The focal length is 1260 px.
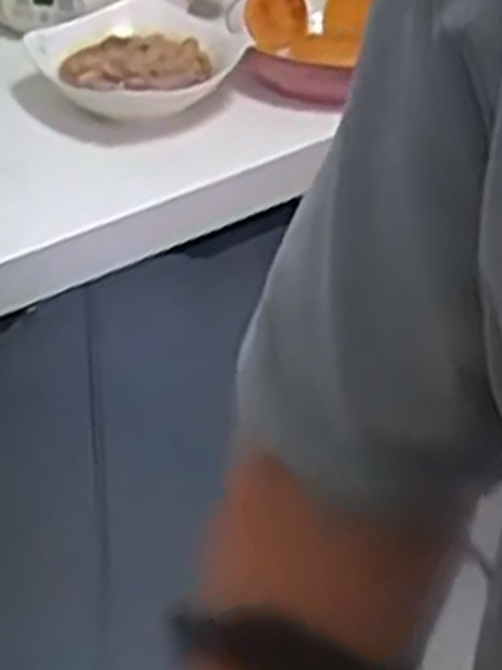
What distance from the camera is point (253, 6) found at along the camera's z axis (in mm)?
1178

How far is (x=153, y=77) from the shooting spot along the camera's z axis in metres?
1.064

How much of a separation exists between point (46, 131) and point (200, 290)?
19.1 centimetres

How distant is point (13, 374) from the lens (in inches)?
38.85

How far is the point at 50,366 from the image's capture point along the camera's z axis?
1007 mm

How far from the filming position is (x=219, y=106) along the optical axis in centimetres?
109.4

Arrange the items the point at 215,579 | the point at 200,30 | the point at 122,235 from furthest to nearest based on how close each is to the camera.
the point at 200,30 > the point at 122,235 > the point at 215,579

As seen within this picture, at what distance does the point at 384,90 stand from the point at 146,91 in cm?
75.3

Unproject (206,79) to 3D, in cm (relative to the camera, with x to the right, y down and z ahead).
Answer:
(-3.8, -21.7, 106.7)

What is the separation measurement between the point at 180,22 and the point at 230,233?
222mm

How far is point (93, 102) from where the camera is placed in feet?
3.538

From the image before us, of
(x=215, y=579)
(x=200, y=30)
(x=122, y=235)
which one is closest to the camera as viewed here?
(x=215, y=579)

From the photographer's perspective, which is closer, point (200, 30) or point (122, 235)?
point (122, 235)

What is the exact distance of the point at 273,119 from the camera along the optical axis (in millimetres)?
1078

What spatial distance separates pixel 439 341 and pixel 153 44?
0.801 metres

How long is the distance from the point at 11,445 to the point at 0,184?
216 mm

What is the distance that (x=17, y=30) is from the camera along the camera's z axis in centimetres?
117.4

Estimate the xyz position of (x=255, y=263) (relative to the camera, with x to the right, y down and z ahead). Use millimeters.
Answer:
(3, -63, 1103)

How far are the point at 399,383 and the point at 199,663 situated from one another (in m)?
0.130

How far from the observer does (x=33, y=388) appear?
1007 millimetres

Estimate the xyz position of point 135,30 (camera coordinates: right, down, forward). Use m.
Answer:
(-0.105, -0.277, 1.133)

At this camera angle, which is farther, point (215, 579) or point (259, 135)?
point (259, 135)
